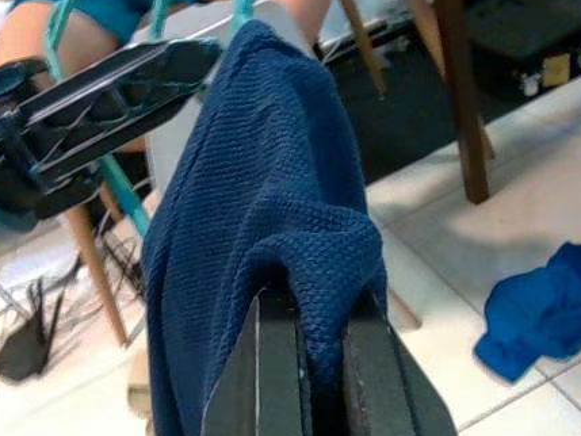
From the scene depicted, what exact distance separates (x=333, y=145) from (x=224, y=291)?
4.1 cm

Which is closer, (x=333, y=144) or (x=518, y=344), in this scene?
(x=333, y=144)

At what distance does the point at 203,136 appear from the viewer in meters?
0.127

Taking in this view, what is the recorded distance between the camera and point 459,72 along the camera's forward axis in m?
1.136

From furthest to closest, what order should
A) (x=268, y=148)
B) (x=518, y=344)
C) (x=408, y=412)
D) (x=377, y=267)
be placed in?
(x=518, y=344)
(x=268, y=148)
(x=377, y=267)
(x=408, y=412)

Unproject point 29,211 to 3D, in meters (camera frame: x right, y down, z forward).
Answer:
(-0.099, -0.002, 0.204)

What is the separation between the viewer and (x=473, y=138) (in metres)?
1.240

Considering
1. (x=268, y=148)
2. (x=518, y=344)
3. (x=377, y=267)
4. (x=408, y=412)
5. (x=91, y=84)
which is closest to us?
(x=408, y=412)

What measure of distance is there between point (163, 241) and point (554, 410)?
93.9 centimetres

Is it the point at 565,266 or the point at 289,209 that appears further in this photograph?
the point at 565,266

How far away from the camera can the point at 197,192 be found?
128mm

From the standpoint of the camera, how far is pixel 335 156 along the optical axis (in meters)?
0.127

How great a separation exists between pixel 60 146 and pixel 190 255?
0.087 m

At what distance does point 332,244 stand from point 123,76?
11.9 cm

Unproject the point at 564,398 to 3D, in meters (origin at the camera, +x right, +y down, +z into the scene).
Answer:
(0.439, 0.290, 0.910)

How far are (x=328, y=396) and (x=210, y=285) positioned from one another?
0.180 feet

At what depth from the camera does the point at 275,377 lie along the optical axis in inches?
2.79

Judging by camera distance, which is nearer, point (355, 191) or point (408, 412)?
point (408, 412)

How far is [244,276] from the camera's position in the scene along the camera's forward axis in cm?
9.4

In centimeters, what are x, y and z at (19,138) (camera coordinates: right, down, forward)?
(-9.3, -2.7, 18.5)

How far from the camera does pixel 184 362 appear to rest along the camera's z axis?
133 millimetres

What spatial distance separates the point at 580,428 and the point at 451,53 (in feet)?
2.312

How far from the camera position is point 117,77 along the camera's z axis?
175 millimetres
